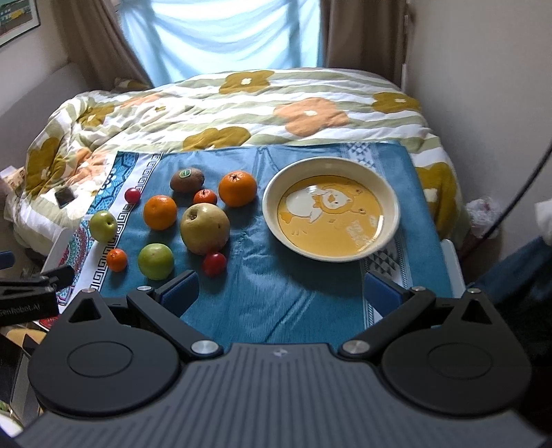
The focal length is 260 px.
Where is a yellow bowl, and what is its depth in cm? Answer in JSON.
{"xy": [302, 170], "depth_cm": 43.6}
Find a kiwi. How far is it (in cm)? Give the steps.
Position in the image: (188, 179)
Endpoints: (187, 168), (187, 193)
Size in pixels = 193 − 168 = 25 px
Actual size ≈ 4.4 cm
Distance = focal length × actual size ÷ size in pixels = 260 × 4.4 ÷ 25 = 45.8 cm
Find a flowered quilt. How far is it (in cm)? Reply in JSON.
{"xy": [296, 106], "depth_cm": 99.8}
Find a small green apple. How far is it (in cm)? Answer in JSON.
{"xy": [156, 260], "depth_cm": 31.9}
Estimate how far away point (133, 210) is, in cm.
43.3
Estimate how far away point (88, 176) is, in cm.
85.6
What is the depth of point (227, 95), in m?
1.139
